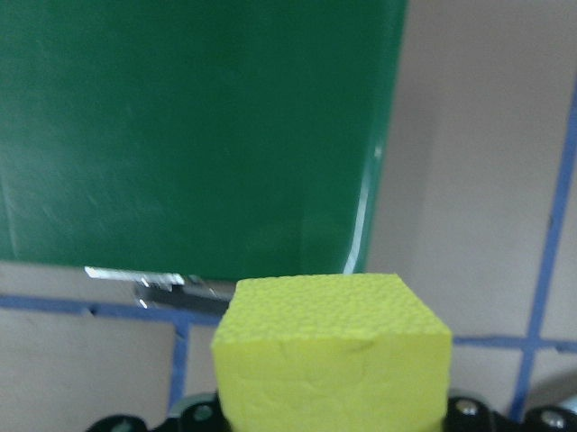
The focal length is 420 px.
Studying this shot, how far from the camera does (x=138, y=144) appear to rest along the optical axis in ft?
0.615

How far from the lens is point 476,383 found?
0.959 feet

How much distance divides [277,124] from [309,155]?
2.0 cm

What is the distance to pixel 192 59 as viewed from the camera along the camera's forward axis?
183 mm

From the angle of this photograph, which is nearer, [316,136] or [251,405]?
[251,405]

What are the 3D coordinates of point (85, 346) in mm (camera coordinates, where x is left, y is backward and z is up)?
(135, -272, -86)

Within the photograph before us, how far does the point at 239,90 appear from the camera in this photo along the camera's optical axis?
0.612ft

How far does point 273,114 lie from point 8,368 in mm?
244

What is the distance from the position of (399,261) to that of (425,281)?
2.3 centimetres

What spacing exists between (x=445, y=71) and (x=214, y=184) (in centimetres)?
16.2

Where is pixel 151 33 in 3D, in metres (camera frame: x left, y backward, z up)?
(0.061, -0.180, 0.079)

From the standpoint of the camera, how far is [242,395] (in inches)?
4.37

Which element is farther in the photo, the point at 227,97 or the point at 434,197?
the point at 434,197

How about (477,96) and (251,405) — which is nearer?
(251,405)

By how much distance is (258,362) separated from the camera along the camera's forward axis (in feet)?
0.366

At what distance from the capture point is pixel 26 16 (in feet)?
0.574

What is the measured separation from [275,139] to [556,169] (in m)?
0.196

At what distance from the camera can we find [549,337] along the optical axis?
291 mm

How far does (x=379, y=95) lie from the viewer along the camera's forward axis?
0.194m

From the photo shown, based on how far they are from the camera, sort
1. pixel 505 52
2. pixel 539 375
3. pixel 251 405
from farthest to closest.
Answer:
1. pixel 539 375
2. pixel 505 52
3. pixel 251 405

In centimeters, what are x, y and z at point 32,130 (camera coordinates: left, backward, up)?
(11.4, -18.3, 3.7)

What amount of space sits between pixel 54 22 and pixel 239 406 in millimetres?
172

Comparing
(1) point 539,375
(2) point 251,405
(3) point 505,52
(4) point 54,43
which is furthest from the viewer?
(1) point 539,375
